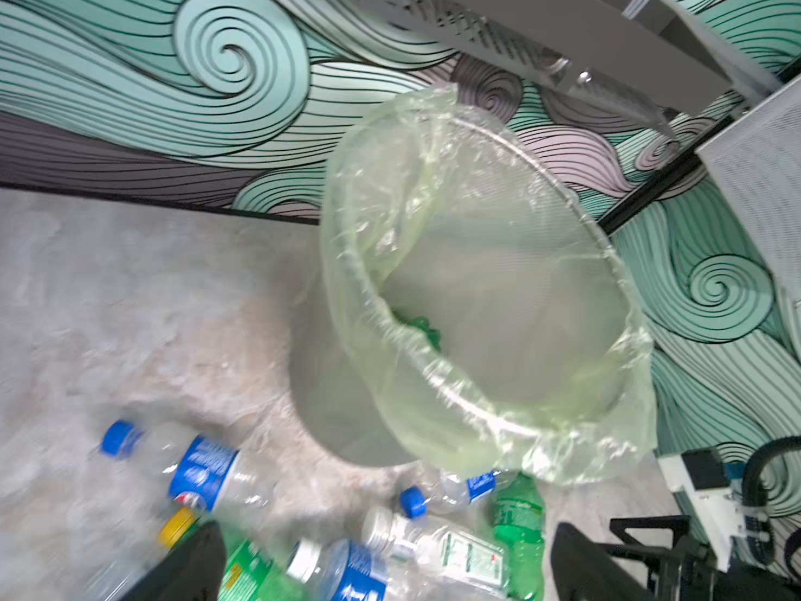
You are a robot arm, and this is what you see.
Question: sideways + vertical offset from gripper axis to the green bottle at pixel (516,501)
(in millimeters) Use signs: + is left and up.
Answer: (-162, -293)

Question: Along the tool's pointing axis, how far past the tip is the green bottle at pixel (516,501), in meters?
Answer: 0.250

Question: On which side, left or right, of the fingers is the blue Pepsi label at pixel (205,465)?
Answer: left

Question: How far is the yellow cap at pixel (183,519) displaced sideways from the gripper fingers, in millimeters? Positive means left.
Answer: +175

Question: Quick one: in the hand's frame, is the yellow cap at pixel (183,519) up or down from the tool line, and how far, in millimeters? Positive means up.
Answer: -194

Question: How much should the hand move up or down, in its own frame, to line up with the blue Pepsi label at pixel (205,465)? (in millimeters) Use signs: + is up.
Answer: -161

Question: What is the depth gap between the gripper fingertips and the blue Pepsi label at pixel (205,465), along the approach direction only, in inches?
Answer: 7.2

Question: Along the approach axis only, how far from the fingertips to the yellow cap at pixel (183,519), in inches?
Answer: 6.1

